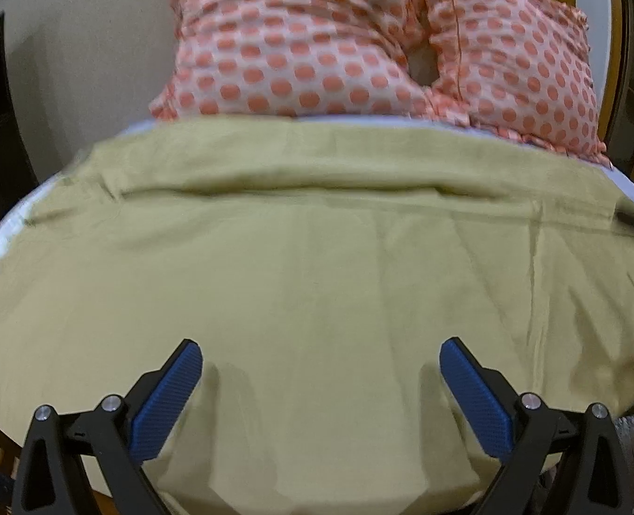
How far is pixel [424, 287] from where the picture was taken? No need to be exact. 147 mm
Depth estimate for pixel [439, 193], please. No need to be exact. 215 mm
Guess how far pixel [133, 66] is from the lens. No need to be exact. 447 mm
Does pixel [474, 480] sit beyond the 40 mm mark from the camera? yes
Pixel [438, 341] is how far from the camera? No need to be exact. 126 mm
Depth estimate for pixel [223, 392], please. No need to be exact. 111 mm
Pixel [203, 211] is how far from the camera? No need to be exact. 200 mm
